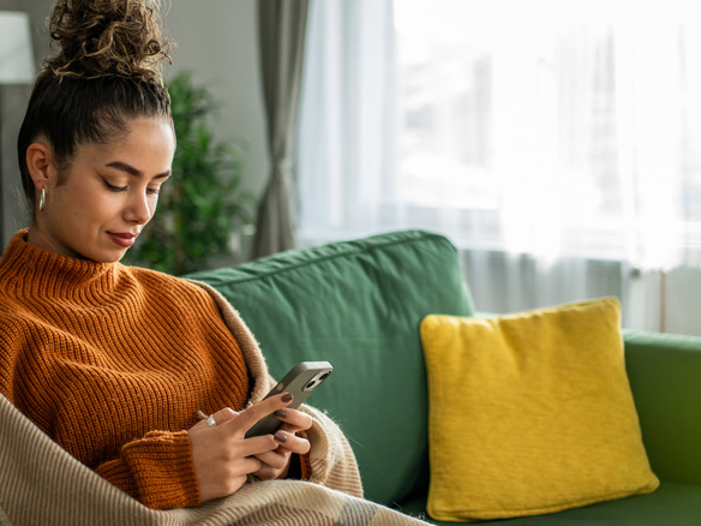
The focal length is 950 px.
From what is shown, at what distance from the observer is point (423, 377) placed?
1956 mm

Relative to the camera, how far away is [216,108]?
3970 millimetres

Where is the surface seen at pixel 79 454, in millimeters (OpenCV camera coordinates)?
(-353, 249, 1236)

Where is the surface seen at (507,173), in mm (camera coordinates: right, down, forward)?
(517, -295, 3122)

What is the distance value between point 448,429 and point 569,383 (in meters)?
0.27

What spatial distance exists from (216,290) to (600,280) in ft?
5.51

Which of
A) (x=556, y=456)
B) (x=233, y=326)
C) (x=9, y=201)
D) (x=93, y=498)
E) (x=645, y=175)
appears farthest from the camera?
(x=9, y=201)

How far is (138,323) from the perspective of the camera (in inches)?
54.9

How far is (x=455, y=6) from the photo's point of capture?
10.6 feet

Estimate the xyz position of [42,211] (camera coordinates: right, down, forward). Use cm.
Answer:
(-43, -7, 133)

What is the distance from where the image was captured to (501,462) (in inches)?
73.0

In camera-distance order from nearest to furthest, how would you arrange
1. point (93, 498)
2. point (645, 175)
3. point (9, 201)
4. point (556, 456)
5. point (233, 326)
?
point (93, 498), point (233, 326), point (556, 456), point (645, 175), point (9, 201)

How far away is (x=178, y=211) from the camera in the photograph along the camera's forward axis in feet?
12.0

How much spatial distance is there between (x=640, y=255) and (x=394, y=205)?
0.92 m

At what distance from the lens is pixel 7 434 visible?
116 centimetres

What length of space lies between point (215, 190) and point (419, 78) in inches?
37.0

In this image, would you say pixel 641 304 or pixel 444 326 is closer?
pixel 444 326

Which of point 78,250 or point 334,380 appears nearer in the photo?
point 78,250

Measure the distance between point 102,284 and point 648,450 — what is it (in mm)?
1243

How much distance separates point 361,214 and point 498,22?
86 cm

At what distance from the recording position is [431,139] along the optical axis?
3.35 metres

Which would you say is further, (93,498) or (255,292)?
(255,292)

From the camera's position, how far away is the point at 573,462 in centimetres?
187
